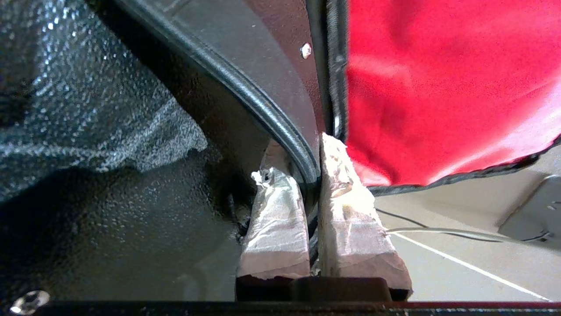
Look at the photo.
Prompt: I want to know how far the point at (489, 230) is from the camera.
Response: 42.6 cm

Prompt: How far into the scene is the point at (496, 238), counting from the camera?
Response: 42.9 cm

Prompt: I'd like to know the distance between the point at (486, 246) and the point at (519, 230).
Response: 9.6 cm

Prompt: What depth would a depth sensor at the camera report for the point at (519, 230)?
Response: 38.3 cm

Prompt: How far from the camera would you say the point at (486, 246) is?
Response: 46.5 cm

